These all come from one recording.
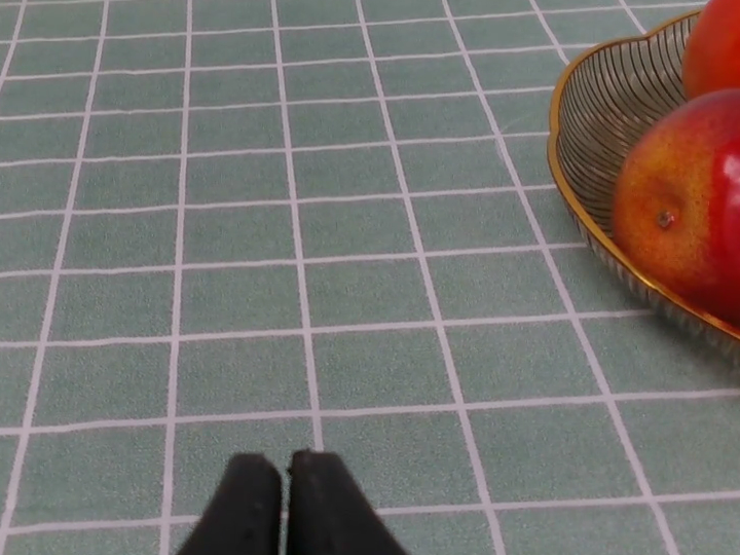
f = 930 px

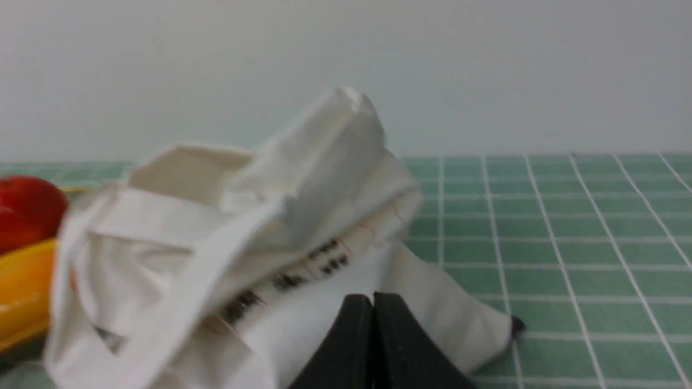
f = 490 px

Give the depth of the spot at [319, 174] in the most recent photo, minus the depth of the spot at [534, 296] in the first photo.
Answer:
-86 mm
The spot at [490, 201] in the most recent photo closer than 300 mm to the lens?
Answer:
no
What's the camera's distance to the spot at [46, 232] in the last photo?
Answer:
410 mm
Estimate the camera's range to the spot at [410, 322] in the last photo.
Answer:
99 mm
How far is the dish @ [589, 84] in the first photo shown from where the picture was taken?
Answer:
408 mm
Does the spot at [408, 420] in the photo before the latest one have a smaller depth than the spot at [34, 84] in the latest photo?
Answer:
yes
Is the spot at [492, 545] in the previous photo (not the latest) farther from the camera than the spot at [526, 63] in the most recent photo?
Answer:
no
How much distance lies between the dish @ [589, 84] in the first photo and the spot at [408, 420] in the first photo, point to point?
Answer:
183 mm
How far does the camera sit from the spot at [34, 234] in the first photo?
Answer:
369 mm
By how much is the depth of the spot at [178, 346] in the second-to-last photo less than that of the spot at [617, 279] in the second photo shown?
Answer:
84 mm
